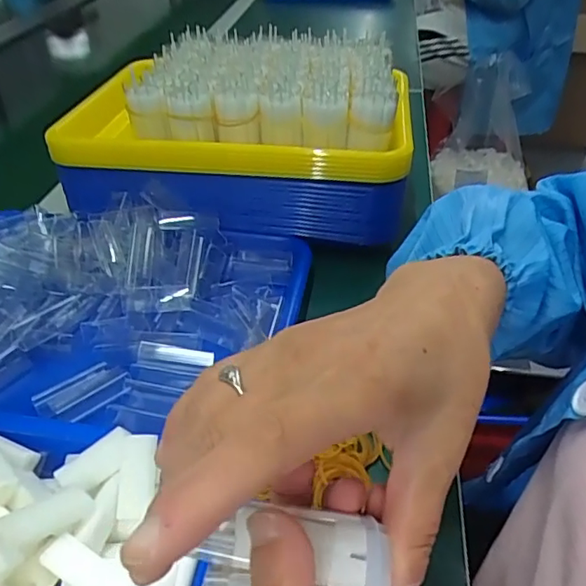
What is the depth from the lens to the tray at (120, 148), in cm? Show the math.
Opposite edges: (45, 132), (413, 146)
Real span parallel to the image plane ≈ 37.0 cm
Span in pixels = √((413 - 45)² + (146 - 132)²) = 368 px
Focal length ≈ 540 px
Distance from the camera = focal length × real span / span in pixels = 540 × 37.0 / 368 = 54.3 cm
